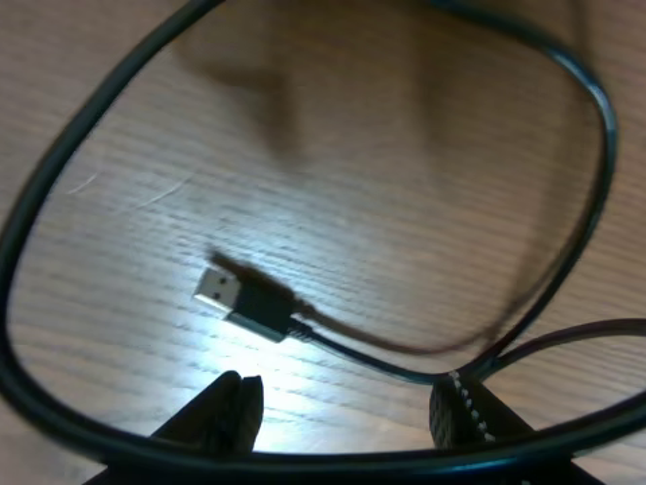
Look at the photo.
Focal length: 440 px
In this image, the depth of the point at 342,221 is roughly 14.8 centimetres.
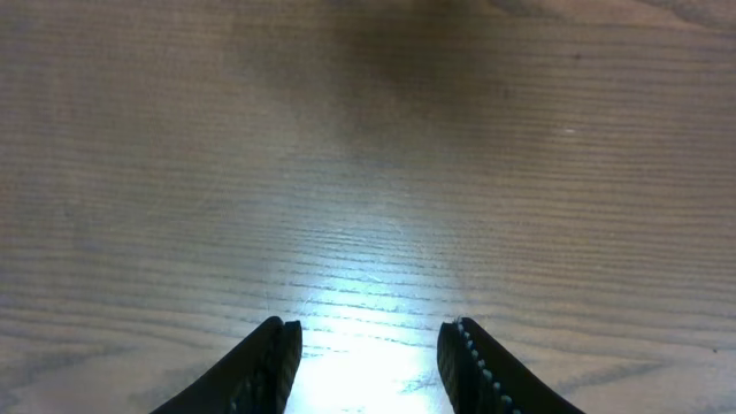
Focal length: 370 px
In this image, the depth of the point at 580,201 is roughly 19.4 centimetres.
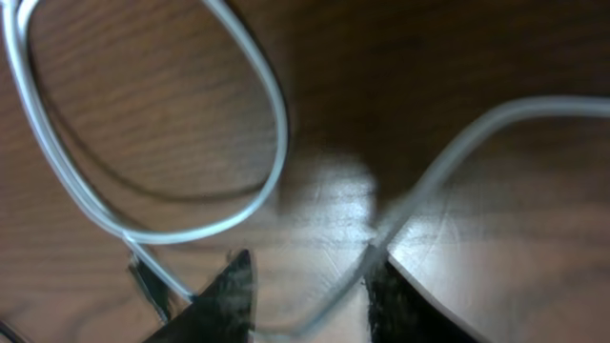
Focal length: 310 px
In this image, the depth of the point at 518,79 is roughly 7.8 centimetres.
